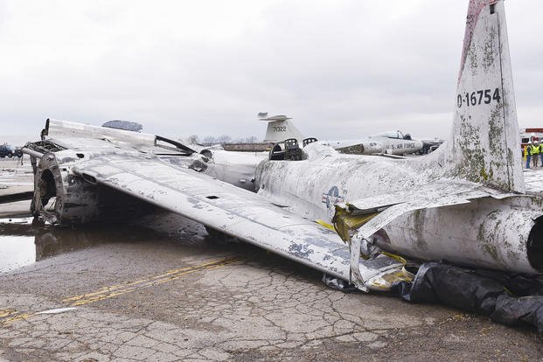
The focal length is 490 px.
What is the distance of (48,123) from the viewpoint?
11844mm

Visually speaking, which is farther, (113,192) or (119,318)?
(113,192)

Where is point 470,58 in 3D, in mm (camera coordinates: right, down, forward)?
(2058, -1268, 5031)

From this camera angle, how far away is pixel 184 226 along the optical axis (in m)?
10.5

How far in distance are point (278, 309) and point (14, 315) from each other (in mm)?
2675

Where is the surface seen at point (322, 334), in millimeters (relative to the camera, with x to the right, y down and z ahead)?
(458, 1386, 4402)

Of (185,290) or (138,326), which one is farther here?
(185,290)

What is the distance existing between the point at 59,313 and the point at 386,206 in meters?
3.43

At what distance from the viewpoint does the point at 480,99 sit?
4.97 meters

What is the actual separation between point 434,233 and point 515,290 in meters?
0.94

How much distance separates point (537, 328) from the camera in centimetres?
409

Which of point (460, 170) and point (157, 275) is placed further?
point (157, 275)

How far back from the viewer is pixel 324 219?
27.0 feet

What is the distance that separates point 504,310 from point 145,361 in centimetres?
315

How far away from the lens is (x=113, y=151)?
35.0 feet

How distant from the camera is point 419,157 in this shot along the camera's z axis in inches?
255

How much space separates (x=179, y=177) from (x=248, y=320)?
16.5 ft

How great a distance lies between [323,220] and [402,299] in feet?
10.2

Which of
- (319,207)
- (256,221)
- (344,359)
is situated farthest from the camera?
(319,207)

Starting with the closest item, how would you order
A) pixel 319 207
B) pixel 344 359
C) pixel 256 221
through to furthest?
pixel 344 359 → pixel 256 221 → pixel 319 207

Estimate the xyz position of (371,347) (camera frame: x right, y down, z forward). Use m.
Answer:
(0.84, 1.40, 4.09)

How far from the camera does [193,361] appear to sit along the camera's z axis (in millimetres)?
3822

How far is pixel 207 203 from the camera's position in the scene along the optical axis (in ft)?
25.7
